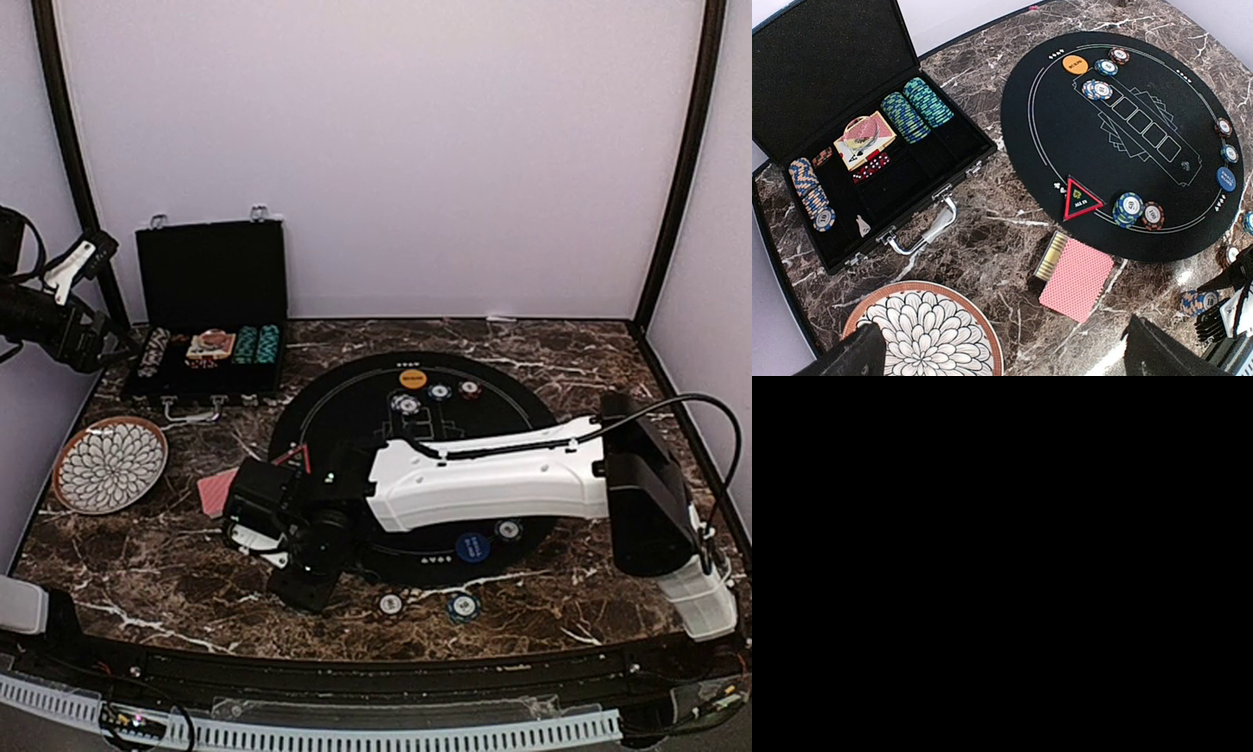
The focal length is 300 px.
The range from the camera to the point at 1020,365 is 13.1 in.
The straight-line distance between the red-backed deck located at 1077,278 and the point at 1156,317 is 5.8 in.
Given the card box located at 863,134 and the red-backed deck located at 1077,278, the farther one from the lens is the card box.
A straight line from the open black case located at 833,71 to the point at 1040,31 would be 16.2 in long.
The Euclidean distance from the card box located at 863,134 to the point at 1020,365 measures 15.7 in.
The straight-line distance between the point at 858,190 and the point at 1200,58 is 30.6 in.
